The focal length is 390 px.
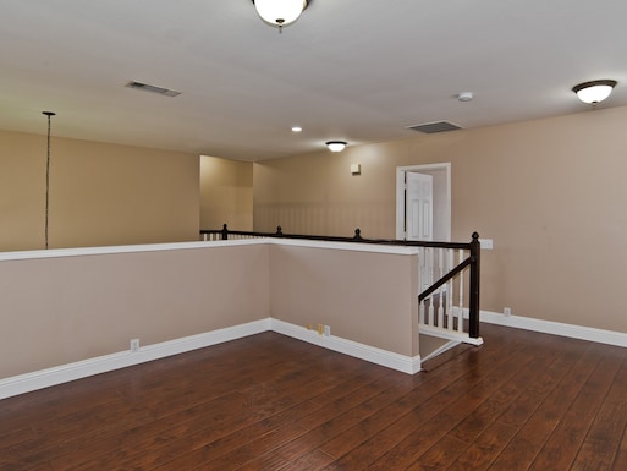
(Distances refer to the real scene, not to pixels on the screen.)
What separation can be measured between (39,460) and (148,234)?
509 cm

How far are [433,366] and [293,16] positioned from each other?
304 centimetres

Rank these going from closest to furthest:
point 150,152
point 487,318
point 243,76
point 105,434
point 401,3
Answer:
1. point 401,3
2. point 105,434
3. point 243,76
4. point 487,318
5. point 150,152

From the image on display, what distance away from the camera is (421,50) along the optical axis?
274cm

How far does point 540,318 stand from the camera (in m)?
4.58

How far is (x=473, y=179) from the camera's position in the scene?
16.9 ft

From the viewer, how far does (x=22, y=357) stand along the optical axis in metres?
3.16

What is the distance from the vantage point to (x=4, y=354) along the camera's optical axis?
10.1ft

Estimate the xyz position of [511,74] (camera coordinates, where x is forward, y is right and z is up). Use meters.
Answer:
(3.14, 1.64, 1.33)

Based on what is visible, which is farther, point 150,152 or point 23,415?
point 150,152

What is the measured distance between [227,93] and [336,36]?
1.60m

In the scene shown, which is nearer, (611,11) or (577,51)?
(611,11)

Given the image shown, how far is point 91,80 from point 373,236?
4350 millimetres

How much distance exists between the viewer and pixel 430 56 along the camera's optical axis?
112 inches

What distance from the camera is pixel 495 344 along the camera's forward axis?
13.6ft

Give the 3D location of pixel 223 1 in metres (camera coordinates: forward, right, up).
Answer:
(2.17, -0.50, 1.29)

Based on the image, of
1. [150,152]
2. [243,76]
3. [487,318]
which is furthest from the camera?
[150,152]

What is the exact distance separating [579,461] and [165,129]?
18.2ft

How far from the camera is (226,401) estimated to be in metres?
2.94

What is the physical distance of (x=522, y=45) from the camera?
2620 millimetres

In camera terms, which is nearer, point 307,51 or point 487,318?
point 307,51

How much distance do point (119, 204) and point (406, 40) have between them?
5.66m

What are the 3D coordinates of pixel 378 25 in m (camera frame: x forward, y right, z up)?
(2.38, 0.40, 1.30)
